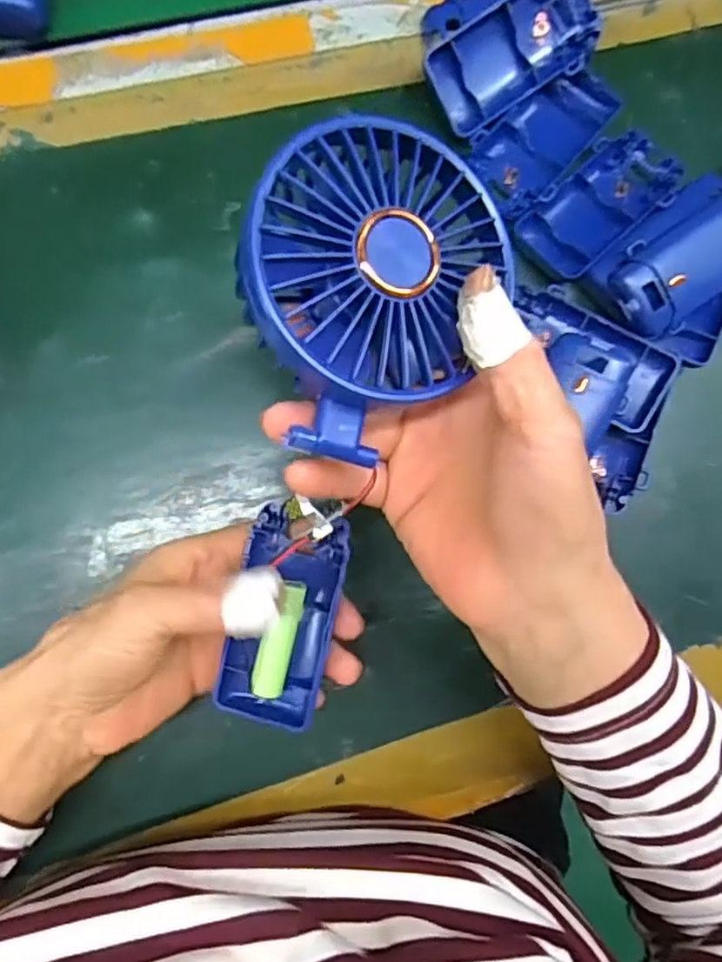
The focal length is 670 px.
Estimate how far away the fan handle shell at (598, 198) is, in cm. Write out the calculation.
Endpoints: (532, 264), (655, 152)
Physical span ~ 8.9 cm
Span in the image = sqrt((655 - 532)**2 + (264 - 152)**2) = 166 px
Distance from the camera = focal length * physical span / span in the image = 670 * 8.9 / 166 = 35.9 cm
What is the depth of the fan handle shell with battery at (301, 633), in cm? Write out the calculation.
Endpoints: (308, 501), (257, 722)
Physical span ~ 9.7 cm
Span in the image = sqrt((308 - 257)**2 + (722 - 501)**2) = 227 px
Distance from the camera = focal length * physical span / span in the image = 670 * 9.7 / 227 = 28.6 cm
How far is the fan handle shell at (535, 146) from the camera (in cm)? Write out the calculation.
Endpoints: (487, 187), (606, 88)
Physical span ~ 8.4 cm
Span in the image = sqrt((606 - 487)**2 + (187 - 88)**2) = 155 px
Distance from the camera = focal length * physical span / span in the image = 670 * 8.4 / 155 = 36.3 cm
